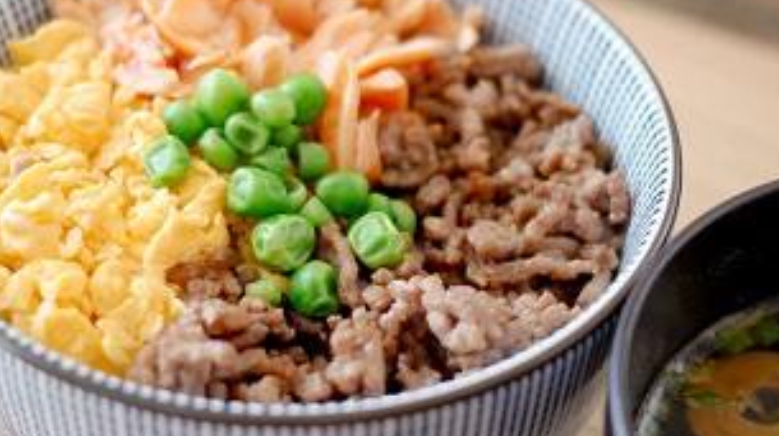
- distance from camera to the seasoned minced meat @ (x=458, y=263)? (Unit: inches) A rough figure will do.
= 15
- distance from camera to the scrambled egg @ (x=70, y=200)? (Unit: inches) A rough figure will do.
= 15
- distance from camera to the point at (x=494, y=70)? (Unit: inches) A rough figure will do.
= 17
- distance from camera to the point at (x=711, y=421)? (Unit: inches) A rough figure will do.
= 14
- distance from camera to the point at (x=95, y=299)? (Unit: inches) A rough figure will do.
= 14
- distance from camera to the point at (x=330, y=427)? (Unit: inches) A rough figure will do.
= 13
